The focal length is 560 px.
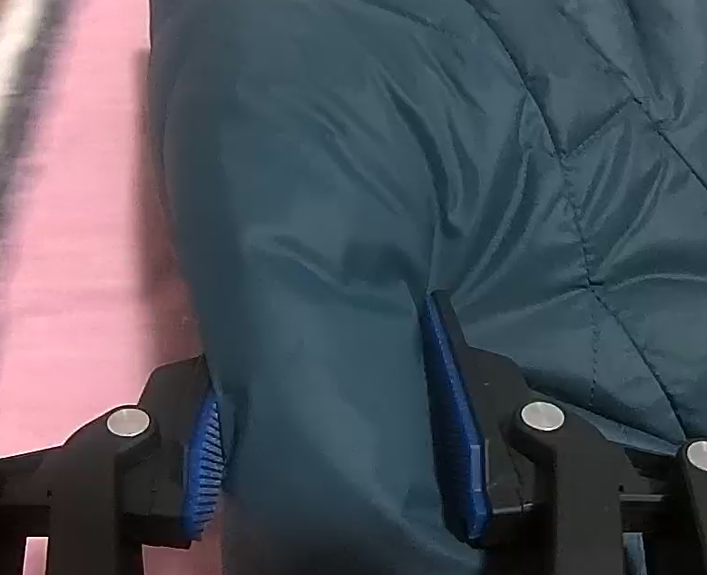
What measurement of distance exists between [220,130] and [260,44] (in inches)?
1.28

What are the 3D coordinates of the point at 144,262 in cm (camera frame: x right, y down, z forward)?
(-9.3, -0.9, 24.0)

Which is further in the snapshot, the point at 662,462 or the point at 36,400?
the point at 36,400

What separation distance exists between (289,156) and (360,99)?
28 mm

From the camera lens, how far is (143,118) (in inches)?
11.12

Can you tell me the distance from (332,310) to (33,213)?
0.203 metres

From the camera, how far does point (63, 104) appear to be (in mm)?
277

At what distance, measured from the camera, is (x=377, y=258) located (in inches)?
4.50

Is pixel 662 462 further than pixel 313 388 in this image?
No

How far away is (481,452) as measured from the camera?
0.080 m

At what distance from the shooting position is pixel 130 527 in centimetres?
6.7

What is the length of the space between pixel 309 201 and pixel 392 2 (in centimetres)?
8.9

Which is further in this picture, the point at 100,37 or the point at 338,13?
the point at 100,37

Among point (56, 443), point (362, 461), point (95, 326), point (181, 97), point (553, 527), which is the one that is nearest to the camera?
point (553, 527)

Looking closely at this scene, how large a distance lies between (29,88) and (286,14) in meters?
0.216

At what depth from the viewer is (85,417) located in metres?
0.200

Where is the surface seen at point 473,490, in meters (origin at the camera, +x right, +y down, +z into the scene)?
(0.017, 0.029, 0.076)

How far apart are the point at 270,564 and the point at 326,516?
1.5cm

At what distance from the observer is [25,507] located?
2.60 inches

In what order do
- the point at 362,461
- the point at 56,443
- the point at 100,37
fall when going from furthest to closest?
1. the point at 100,37
2. the point at 56,443
3. the point at 362,461

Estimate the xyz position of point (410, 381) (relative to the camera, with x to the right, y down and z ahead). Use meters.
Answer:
(0.011, 0.018, 0.104)

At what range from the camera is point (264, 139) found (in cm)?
12.4

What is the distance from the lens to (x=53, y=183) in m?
0.250
